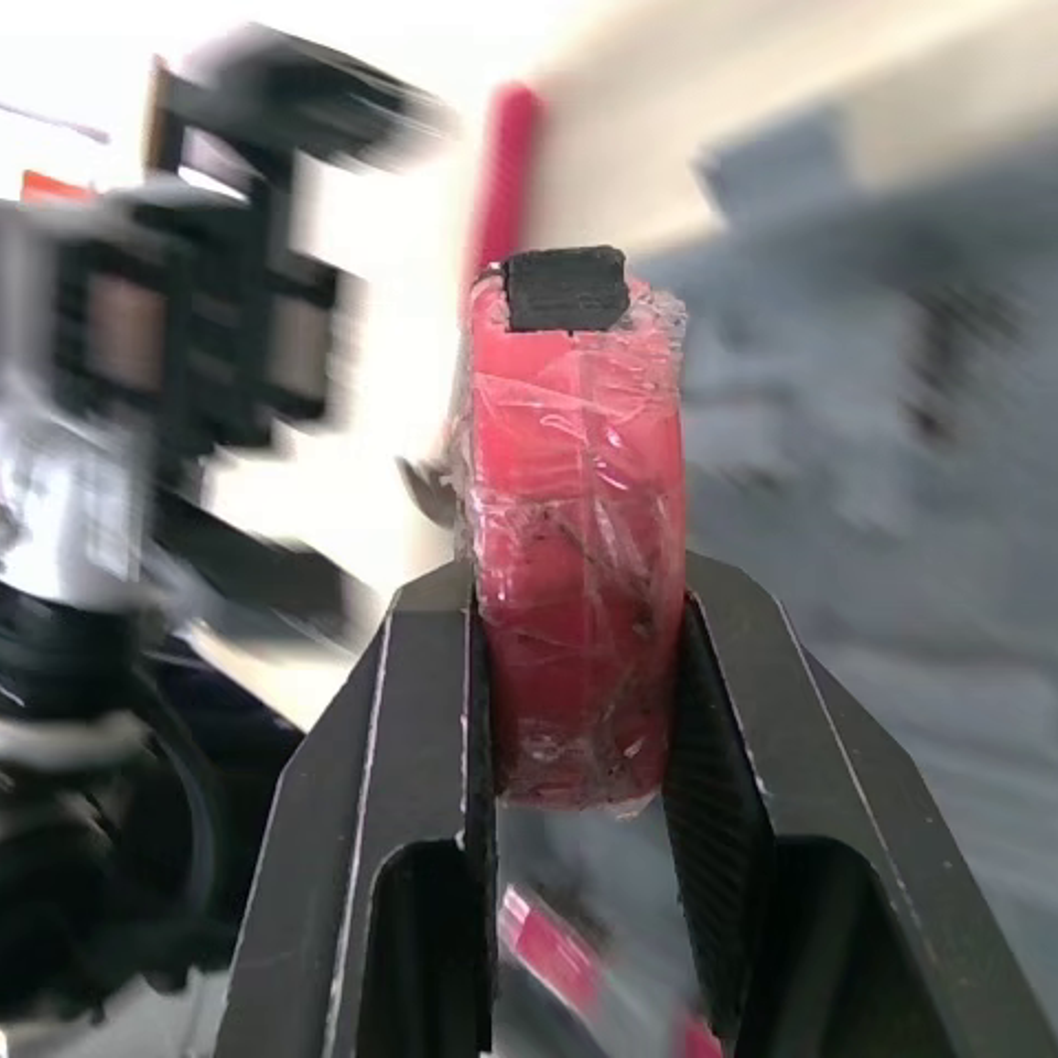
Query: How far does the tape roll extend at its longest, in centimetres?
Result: 5.2 cm.
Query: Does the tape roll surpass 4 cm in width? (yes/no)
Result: No.
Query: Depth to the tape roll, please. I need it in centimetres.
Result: 7.1 cm.
